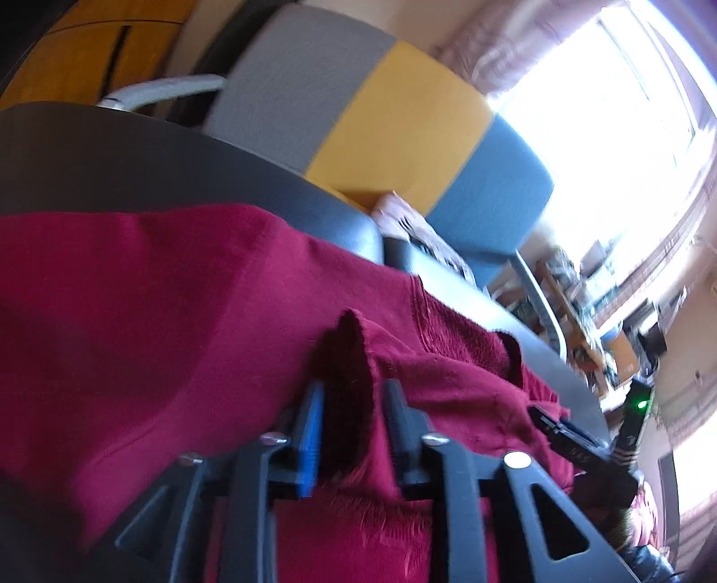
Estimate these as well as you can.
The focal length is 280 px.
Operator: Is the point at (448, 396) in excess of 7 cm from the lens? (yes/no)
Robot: Yes.
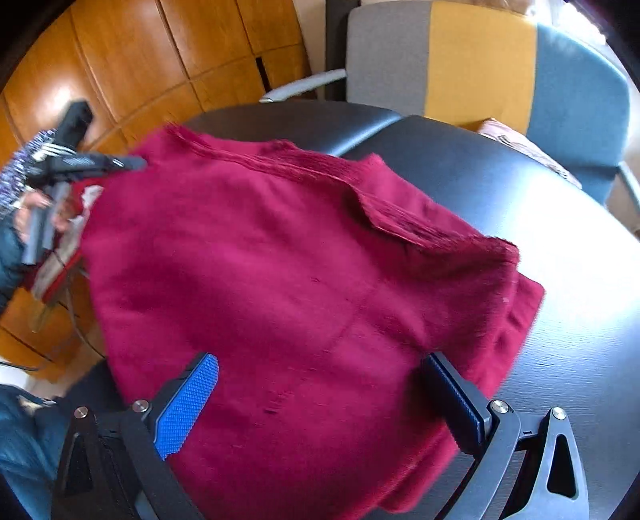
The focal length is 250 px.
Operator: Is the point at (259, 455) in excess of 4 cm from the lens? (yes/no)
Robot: Yes.
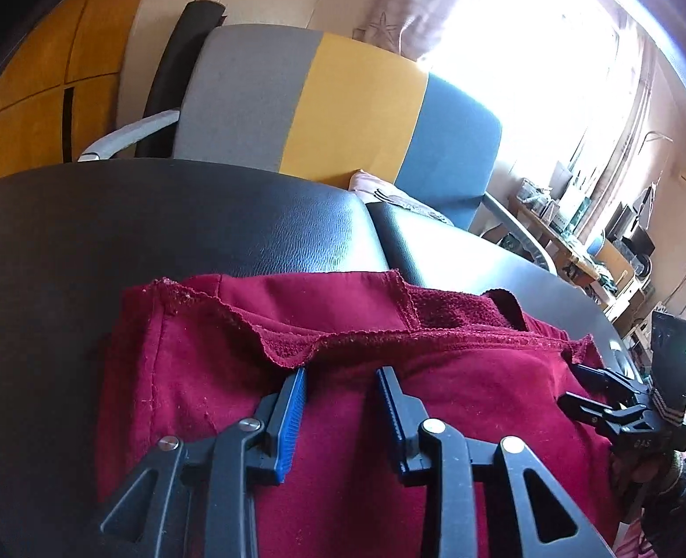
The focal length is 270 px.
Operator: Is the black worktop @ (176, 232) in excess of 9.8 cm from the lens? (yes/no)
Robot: Yes.
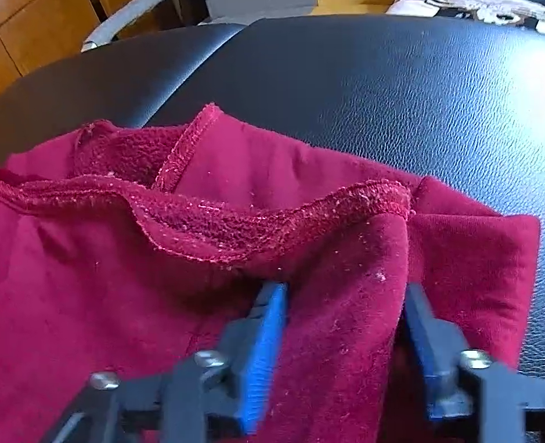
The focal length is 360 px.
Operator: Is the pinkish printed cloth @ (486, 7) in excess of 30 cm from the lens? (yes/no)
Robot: Yes.
